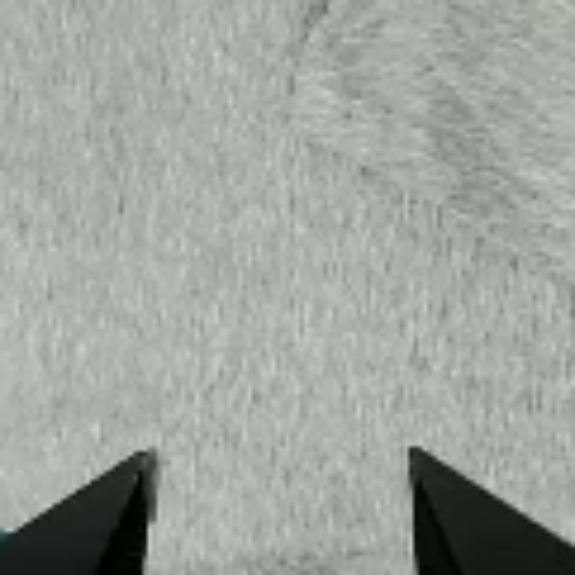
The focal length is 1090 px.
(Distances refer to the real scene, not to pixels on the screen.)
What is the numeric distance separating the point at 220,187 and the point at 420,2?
0.093 meters

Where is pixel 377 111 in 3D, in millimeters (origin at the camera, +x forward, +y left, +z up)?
(361, -29, 58)

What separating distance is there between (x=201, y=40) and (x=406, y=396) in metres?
0.144

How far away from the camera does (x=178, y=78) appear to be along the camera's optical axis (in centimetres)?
39.2

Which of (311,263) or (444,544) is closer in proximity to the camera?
(444,544)

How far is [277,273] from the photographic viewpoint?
1.265ft

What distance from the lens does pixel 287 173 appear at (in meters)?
0.380

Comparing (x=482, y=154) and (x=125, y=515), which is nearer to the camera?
(x=125, y=515)

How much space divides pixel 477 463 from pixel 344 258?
0.270 ft

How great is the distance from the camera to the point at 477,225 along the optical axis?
35.9cm

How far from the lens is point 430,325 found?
14.54 inches

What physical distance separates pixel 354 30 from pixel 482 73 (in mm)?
45

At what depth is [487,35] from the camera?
348 mm

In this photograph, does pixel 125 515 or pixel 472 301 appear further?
pixel 472 301

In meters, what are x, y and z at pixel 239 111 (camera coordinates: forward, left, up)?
(0.385, 0.017, 0.062)

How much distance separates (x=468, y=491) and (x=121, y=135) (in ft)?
0.923

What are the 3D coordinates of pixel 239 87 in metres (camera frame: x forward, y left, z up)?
(0.383, 0.017, 0.070)

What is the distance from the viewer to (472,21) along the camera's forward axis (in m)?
0.349

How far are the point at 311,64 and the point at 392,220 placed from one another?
0.195ft

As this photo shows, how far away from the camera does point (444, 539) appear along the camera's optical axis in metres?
0.137

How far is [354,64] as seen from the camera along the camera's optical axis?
363 millimetres
